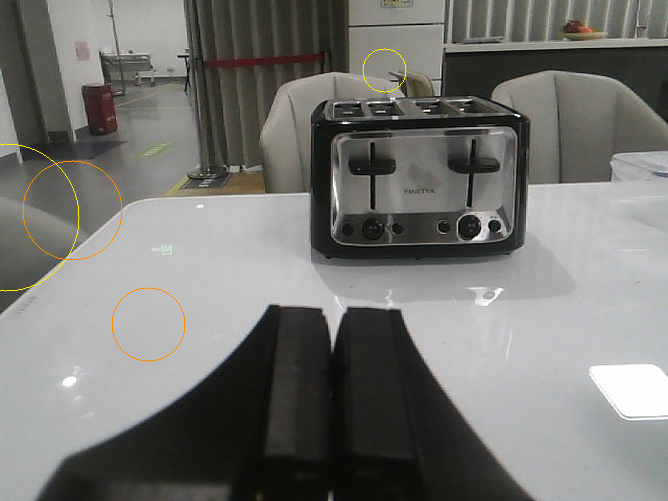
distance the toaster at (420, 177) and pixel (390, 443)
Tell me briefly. The distance is about 54.7 centimeters.
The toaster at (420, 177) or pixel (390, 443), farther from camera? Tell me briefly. The toaster at (420, 177) is deeper.
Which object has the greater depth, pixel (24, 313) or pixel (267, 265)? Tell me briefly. Pixel (267, 265) is more distant.
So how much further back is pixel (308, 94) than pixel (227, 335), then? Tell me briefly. My estimate is 101.3 centimeters.
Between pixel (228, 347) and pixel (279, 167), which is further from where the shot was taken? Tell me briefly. Farther: pixel (279, 167)
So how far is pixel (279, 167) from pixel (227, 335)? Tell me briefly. Roughly 91.9 centimeters.
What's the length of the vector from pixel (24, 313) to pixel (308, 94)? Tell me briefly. My estimate is 110.3 centimeters.
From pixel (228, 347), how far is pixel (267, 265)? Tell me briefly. Somewhere around 18.0 centimeters.
